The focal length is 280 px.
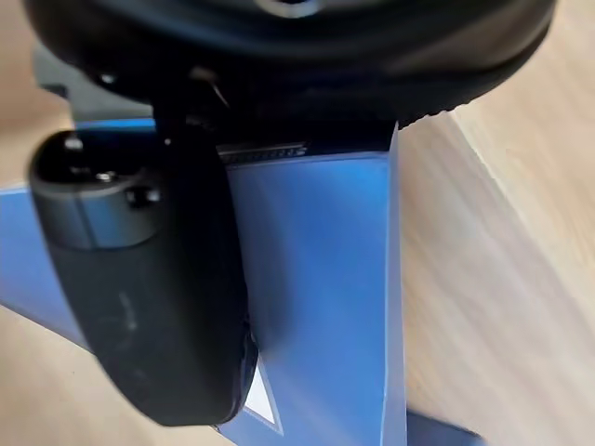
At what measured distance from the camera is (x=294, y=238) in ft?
0.228

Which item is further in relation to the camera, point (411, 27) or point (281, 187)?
point (281, 187)

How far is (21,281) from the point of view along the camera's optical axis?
129mm

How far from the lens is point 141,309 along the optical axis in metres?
0.057

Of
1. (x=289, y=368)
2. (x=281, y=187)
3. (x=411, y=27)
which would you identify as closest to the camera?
(x=411, y=27)

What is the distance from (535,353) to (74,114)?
22.0 centimetres

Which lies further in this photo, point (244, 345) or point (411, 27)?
point (244, 345)

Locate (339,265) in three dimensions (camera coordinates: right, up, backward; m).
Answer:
(0.009, -0.010, -0.071)

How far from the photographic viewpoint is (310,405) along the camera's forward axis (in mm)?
100

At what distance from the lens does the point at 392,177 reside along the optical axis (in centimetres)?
6.3

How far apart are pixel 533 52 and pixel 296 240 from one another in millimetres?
73

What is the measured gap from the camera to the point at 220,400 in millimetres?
72

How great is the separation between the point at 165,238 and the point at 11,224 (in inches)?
4.21

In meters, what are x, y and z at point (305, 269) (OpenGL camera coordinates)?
(0.001, -0.011, -0.073)

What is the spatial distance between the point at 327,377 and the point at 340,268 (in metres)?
0.043

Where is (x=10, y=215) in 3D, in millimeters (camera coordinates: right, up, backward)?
(-114, 4, -107)

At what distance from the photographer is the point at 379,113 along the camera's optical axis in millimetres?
64

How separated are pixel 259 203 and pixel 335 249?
0.022 m

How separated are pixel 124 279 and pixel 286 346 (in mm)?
53

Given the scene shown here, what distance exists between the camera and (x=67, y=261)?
5.2 centimetres

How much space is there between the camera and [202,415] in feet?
0.241

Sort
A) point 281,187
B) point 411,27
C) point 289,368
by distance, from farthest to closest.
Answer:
1. point 289,368
2. point 281,187
3. point 411,27

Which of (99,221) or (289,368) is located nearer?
(99,221)
